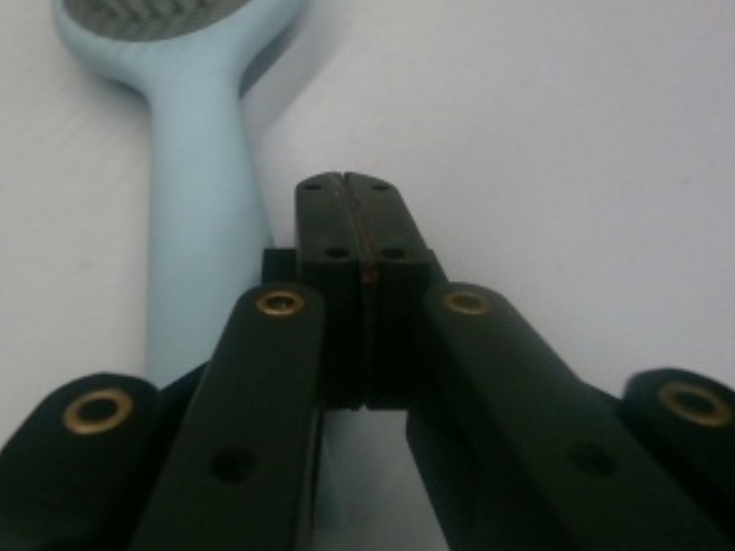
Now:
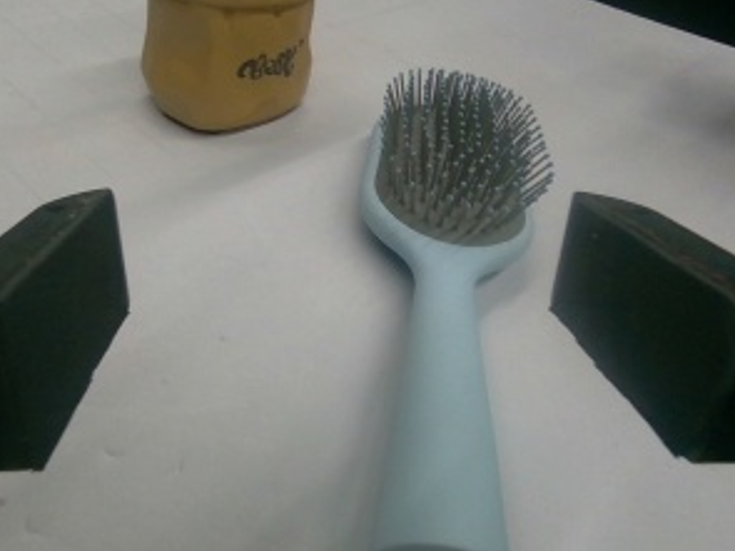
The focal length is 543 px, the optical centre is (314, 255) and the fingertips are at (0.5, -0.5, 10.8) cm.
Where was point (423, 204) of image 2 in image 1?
out of view
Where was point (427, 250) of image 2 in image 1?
[144, 59]
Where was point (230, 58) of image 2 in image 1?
out of view
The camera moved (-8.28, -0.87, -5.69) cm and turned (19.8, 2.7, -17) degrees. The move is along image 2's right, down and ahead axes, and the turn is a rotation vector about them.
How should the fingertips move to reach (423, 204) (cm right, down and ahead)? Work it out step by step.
In image 1: out of view, so can't triangulate
Depth ~ 20.0 cm
Right of the camera = (x - centre x) * depth / focal length = (423 - 314) * 20.0 / 543 = 4.0 cm
Down from the camera = (y - centre y) * depth / focal length = (204 - 255) * 20.0 / 543 = -1.9 cm
From the fingertips = (right, down, depth) - fingertips = (4.0, -1.9, 20.0) - (0.5, -0.5, 10.8) = (3.5, -1.4, 9.2) cm
Between the fingers? no
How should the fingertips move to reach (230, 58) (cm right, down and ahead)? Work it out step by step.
In image 1: out of view, so can't triangulate
Depth ~ 23.6 cm
Right of the camera = (x - centre x) * depth / focal length = (230 - 314) * 23.6 / 543 = -3.7 cm
Down from the camera = (y - centre y) * depth / focal length = (58 - 255) * 23.6 / 543 = -8.6 cm
From the fingertips = (right, down, depth) - fingertips = (-3.7, -8.6, 23.6) - (0.5, -0.5, 10.8) = (-4.2, -8.1, 12.8) cm
Between the fingers? no
